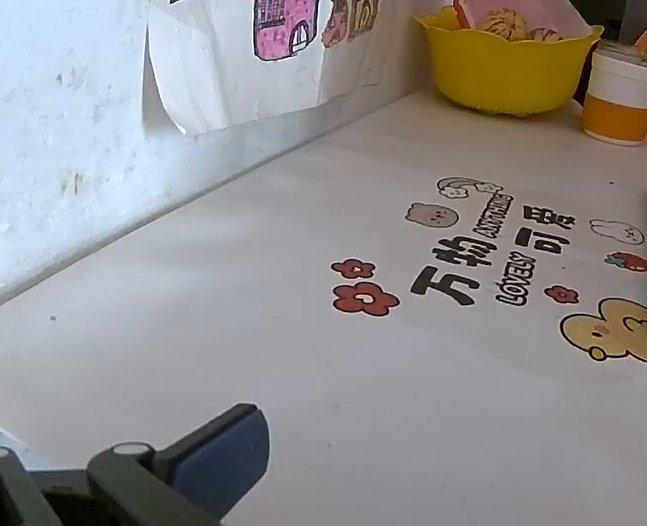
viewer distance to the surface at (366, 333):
0.27 metres
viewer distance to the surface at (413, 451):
0.21 metres
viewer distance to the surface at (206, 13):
0.34 metres
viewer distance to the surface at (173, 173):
0.36 metres
